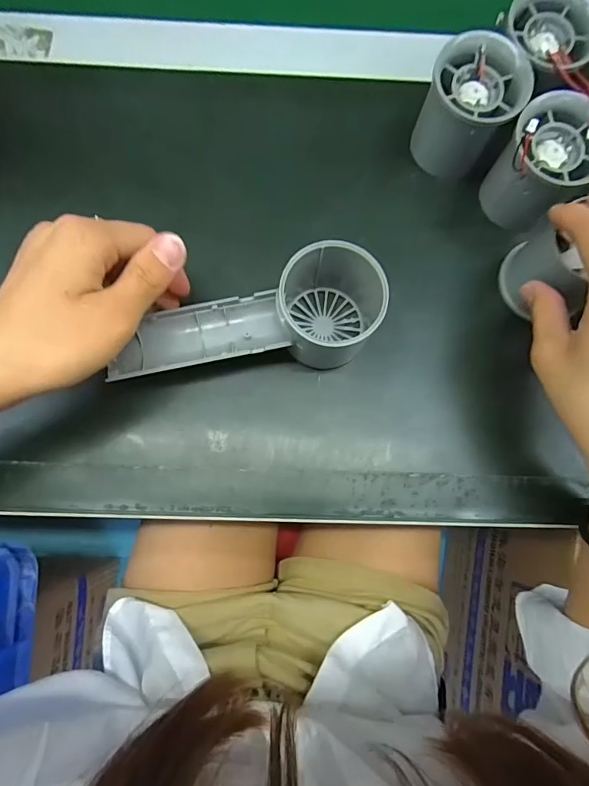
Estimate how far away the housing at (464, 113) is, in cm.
26.6
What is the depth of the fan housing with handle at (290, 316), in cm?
24.9
